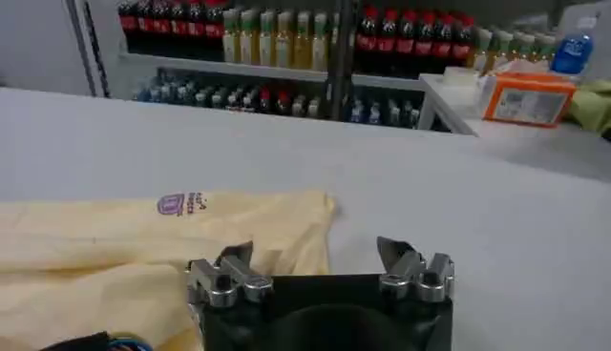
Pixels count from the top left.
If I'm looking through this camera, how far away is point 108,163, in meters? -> 0.403m.
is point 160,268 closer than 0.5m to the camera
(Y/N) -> Y
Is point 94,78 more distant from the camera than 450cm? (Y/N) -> N
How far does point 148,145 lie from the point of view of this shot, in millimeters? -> Estimated at 454mm.
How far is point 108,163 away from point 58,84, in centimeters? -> The distance is about 229.3cm.
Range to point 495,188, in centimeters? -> The camera is 42.2cm from point 495,188.
